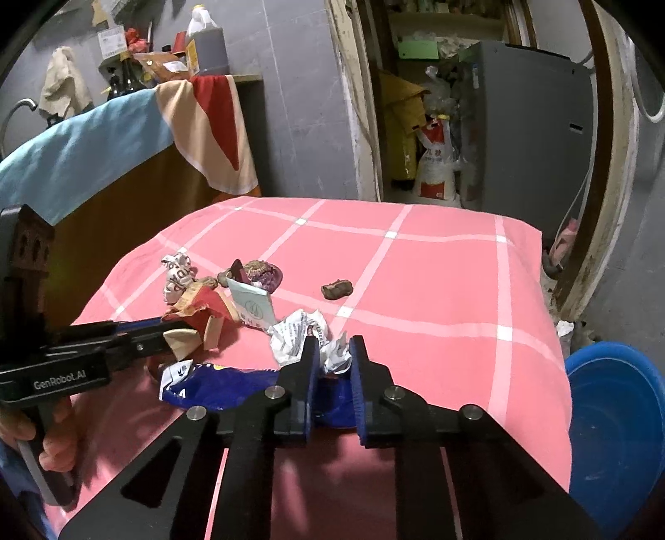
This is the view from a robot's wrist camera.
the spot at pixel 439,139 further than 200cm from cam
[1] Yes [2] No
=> 2
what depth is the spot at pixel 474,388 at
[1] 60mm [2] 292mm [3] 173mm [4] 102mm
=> 4
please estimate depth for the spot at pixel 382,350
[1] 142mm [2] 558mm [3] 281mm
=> 1
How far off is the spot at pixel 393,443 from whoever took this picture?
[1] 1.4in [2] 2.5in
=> 2
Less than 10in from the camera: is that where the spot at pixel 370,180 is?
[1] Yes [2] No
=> 2
